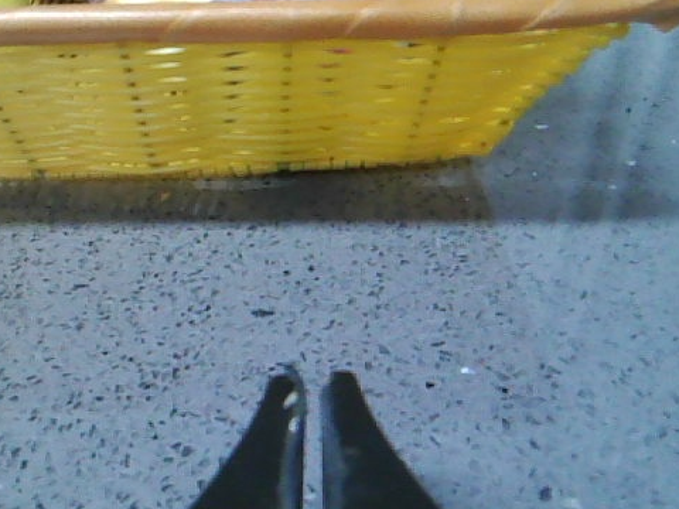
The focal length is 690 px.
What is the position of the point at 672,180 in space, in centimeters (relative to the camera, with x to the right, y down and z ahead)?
(11.1, -2.5, 23.9)

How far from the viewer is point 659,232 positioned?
217mm

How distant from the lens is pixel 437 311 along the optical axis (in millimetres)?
189

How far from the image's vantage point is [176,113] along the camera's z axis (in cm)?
19.1

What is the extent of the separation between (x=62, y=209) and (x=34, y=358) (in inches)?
2.57

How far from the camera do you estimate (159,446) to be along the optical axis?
155 millimetres

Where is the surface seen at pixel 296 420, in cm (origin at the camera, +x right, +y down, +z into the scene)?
(-0.6, 2.3, 9.6)

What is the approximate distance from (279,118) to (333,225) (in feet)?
0.132

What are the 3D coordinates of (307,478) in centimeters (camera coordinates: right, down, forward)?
(-0.5, 3.2, 10.1)

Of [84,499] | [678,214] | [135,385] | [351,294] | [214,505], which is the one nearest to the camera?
[214,505]

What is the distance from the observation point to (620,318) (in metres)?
0.188

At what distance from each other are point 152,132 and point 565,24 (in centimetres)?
11.4

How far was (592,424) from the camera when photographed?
162 mm

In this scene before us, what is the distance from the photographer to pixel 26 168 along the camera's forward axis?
0.217 m

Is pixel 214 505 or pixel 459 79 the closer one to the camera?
pixel 214 505

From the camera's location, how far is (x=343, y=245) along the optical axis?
21.1 cm

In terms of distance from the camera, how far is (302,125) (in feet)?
0.654

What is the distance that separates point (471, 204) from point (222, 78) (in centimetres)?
9.3

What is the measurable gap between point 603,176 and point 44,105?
17.9cm

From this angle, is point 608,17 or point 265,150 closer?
point 608,17

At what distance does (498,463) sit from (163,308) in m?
0.094

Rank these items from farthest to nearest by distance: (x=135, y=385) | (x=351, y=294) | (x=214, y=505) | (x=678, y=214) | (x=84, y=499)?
1. (x=678, y=214)
2. (x=351, y=294)
3. (x=135, y=385)
4. (x=84, y=499)
5. (x=214, y=505)

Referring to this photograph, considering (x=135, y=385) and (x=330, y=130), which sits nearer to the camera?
(x=135, y=385)
